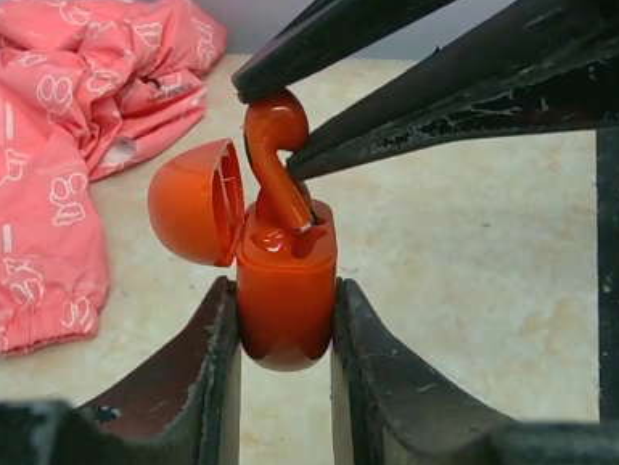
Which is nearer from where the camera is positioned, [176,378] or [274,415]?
[176,378]

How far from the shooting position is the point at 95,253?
51.9 cm

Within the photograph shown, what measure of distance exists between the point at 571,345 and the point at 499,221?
13.2 cm

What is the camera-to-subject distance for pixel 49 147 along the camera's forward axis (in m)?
0.615

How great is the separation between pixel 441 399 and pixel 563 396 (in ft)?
1.188

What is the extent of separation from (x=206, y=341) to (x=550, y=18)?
3.30 inches

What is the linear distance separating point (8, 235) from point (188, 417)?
21.05 inches

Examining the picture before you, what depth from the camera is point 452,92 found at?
0.111 meters

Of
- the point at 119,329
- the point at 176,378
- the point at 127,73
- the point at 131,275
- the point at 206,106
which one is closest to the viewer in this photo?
the point at 176,378

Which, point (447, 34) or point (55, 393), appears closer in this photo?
point (55, 393)

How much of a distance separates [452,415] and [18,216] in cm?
56.2

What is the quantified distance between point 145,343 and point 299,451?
151 millimetres

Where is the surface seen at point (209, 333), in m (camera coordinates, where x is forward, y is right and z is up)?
(0.109, -0.017, -0.018)

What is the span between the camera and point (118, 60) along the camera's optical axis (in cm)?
66.1

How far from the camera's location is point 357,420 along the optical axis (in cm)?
9.3

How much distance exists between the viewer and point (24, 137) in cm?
62.1

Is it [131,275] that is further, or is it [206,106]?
[206,106]

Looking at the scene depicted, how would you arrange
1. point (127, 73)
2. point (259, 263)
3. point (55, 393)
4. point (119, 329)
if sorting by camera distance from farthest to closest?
1. point (127, 73)
2. point (119, 329)
3. point (55, 393)
4. point (259, 263)

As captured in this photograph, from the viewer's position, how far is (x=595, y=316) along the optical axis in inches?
17.69

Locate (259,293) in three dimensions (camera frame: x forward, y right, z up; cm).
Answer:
(11.9, -1.0, -1.1)

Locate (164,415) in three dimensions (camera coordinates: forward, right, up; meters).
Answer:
(0.074, -0.017, -0.022)

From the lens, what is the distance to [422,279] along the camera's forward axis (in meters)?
0.493

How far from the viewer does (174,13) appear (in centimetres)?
72.2
